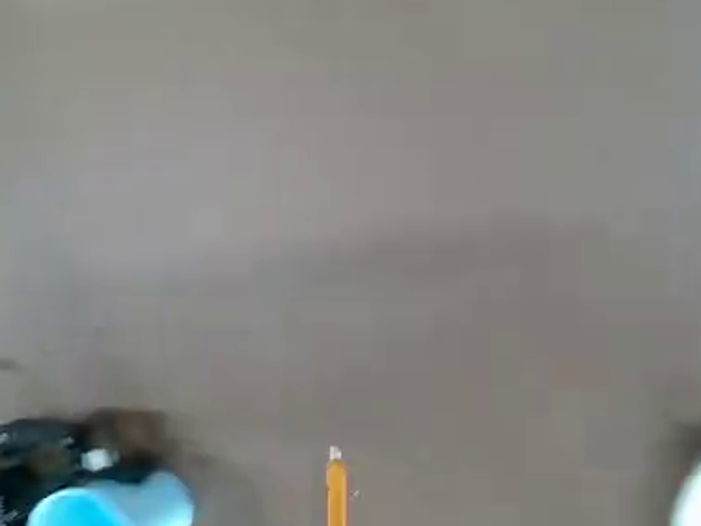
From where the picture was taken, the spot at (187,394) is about 0.49 metres away.
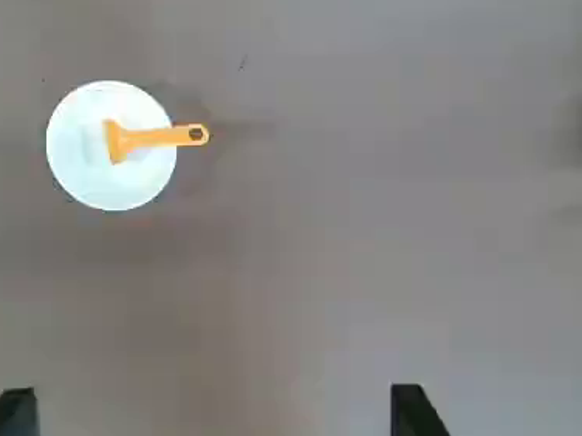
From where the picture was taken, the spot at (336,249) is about 0.62 metres away.
